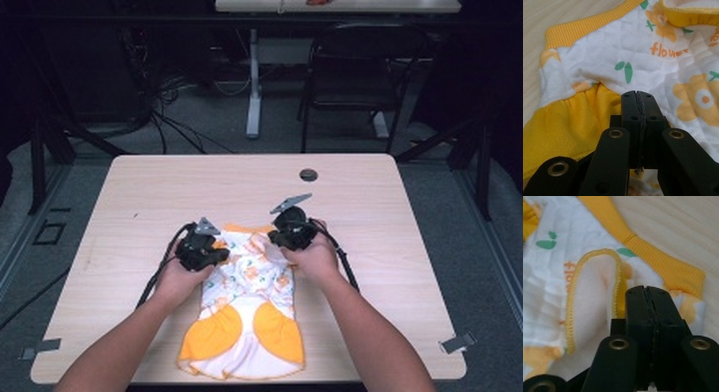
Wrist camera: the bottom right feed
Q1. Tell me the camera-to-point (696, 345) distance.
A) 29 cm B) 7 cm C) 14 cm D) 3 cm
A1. B

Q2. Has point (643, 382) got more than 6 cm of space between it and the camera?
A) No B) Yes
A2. B

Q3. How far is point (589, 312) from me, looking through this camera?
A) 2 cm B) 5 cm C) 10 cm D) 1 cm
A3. C

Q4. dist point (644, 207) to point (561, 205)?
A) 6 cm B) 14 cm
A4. A

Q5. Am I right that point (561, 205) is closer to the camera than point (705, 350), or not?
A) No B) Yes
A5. A

